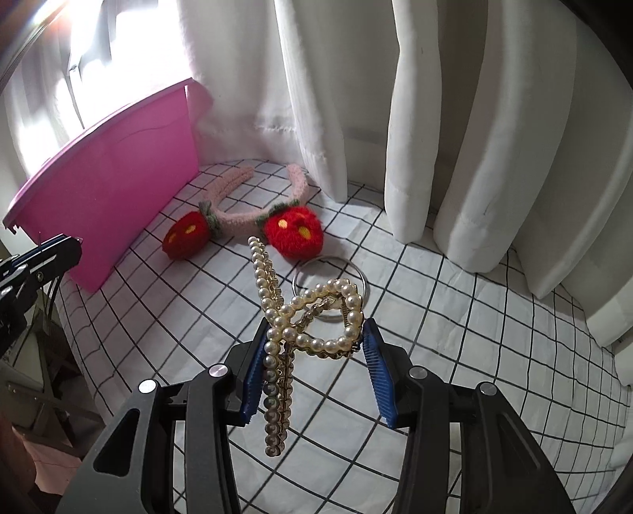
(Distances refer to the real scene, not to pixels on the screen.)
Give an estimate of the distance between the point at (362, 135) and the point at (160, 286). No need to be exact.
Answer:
327 mm
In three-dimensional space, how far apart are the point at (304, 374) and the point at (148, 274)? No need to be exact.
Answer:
231 mm
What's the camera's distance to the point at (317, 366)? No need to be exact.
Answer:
193 mm
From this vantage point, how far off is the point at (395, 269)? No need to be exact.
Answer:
252 mm
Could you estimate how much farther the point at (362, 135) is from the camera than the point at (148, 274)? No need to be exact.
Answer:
39 mm
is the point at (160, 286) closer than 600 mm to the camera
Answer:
yes
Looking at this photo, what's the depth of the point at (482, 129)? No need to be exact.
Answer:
145 mm
